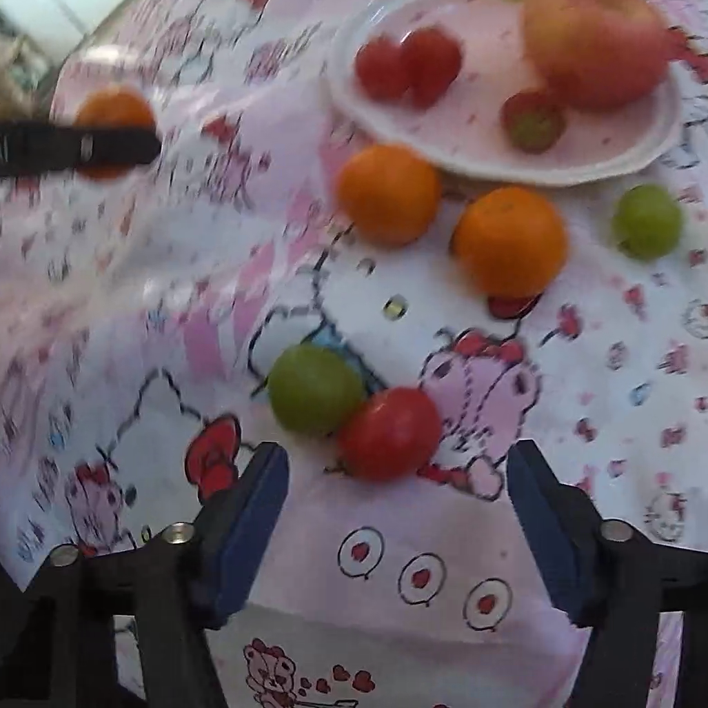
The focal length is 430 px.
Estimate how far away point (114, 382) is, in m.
0.155
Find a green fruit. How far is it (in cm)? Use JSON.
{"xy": [316, 391], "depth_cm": 13.2}
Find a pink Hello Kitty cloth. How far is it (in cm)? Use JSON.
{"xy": [642, 403], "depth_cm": 14.2}
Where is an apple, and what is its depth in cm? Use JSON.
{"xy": [595, 42], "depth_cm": 14.0}
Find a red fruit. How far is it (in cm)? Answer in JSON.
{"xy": [431, 52], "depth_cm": 18.3}
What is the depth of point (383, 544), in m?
0.132
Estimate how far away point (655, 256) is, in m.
0.152
